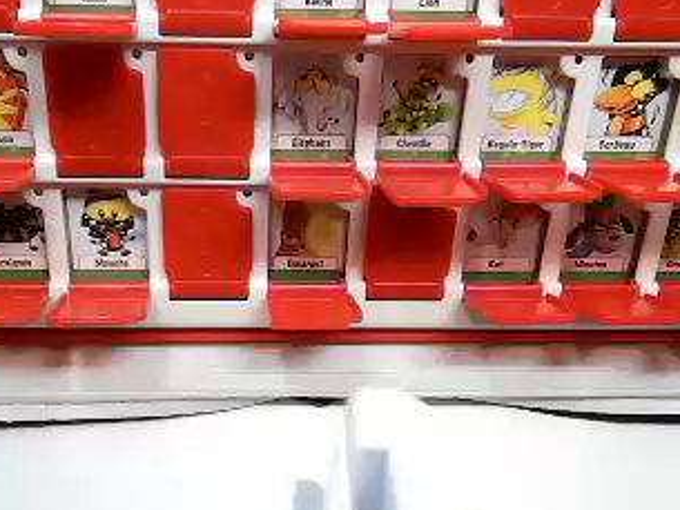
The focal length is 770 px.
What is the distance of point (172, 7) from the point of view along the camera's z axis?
8.50 inches

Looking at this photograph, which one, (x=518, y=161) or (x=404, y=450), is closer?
(x=404, y=450)

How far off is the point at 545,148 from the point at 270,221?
8.8cm

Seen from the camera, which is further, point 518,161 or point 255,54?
point 518,161

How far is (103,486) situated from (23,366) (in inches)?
1.90

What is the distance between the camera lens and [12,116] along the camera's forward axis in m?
0.23

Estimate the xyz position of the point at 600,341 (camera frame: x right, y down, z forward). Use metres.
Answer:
(0.089, 0.031, 0.275)

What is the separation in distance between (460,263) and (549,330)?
4.1 cm

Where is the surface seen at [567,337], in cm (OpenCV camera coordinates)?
(7.7, 2.9, 27.1)

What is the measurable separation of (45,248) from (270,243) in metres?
0.07

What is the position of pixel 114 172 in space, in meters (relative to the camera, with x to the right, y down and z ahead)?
(-0.067, -0.025, 0.228)

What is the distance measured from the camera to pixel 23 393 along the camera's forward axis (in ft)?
0.80

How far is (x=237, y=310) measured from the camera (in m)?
0.25

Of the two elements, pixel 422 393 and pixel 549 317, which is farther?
pixel 422 393

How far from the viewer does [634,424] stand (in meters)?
0.28

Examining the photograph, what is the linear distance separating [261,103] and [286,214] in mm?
37

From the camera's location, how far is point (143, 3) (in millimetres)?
216

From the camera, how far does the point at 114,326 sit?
0.818ft

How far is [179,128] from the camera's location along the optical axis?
0.23 meters

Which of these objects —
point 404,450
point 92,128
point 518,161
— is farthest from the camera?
point 518,161

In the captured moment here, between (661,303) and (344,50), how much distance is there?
127 millimetres

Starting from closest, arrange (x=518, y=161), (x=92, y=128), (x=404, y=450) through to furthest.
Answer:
(x=404, y=450)
(x=92, y=128)
(x=518, y=161)

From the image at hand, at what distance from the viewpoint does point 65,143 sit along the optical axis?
224 mm
